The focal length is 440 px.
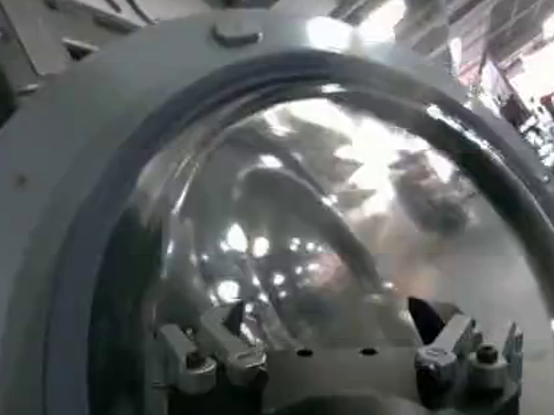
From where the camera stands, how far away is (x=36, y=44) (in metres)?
0.43

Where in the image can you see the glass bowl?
(350, 226)

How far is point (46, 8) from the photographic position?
1.533ft

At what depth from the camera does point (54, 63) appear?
0.43 m

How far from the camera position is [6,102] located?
1.280 ft
